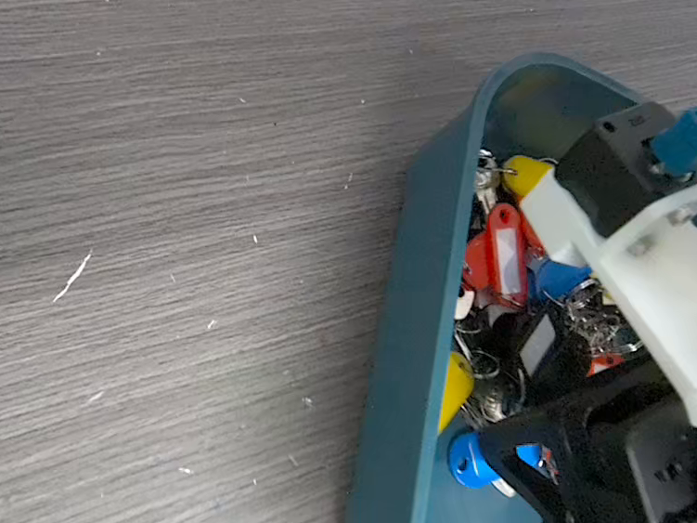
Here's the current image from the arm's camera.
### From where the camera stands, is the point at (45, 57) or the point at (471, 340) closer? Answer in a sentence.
Depth-wise, of the point at (45, 57) and the point at (471, 340), the nearer is the point at (45, 57).

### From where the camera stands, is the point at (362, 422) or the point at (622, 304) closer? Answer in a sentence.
Depth-wise, of the point at (362, 422) and the point at (622, 304), the nearer is the point at (622, 304).

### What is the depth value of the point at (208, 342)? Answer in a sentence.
The range from the camera to the point at (208, 342) is 26.0 centimetres.

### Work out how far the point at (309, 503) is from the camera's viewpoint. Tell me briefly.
The point at (309, 503) sits 27.0 centimetres from the camera.

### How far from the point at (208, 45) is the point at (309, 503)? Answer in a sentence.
The point at (208, 45) lies at a distance from the point at (309, 503) of about 20.0 centimetres.

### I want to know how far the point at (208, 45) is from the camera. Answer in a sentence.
The point at (208, 45) lies at roughly 29.0 centimetres from the camera.

